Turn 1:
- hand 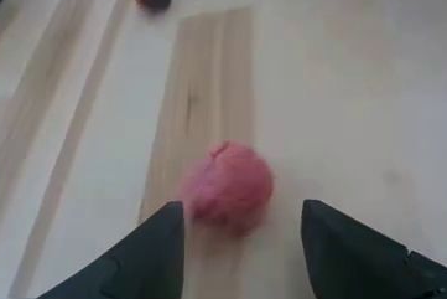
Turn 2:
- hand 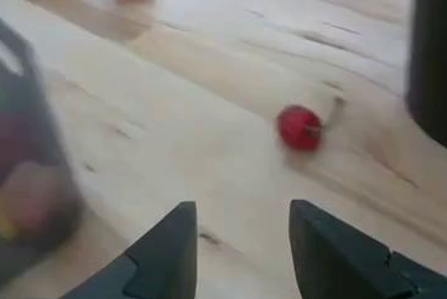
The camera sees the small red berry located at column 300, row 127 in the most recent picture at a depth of 193 mm.
